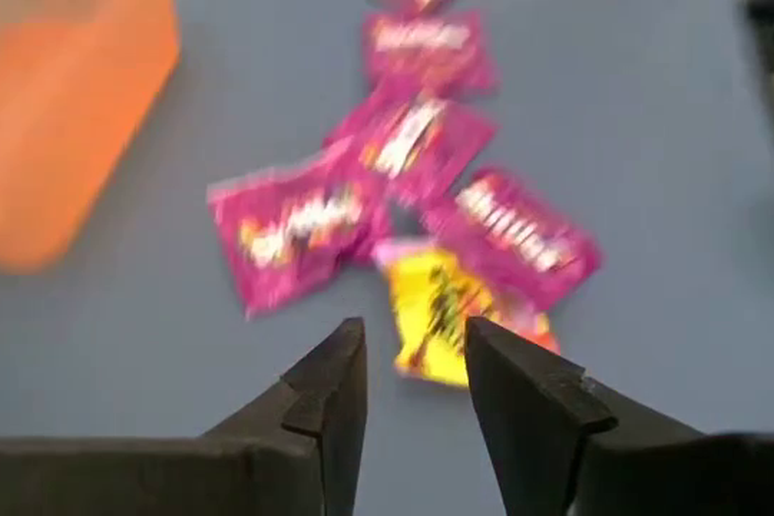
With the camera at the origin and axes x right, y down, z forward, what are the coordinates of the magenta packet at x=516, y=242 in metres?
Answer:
(0.072, -0.009, 0.225)
